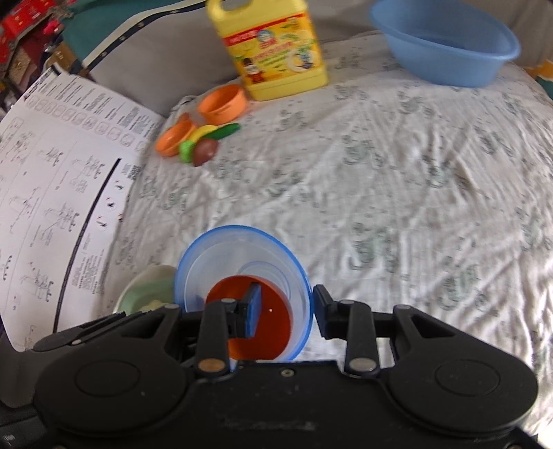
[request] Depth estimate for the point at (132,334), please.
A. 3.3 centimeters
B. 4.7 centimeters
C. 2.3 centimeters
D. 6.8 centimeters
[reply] D
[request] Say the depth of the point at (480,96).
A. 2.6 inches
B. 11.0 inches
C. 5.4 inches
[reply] B
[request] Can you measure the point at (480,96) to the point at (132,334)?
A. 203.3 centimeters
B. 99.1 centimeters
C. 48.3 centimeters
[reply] C
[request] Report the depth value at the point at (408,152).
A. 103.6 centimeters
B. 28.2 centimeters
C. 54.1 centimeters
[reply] B
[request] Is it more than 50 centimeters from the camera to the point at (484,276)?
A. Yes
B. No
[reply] B
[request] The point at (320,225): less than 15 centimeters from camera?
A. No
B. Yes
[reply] A
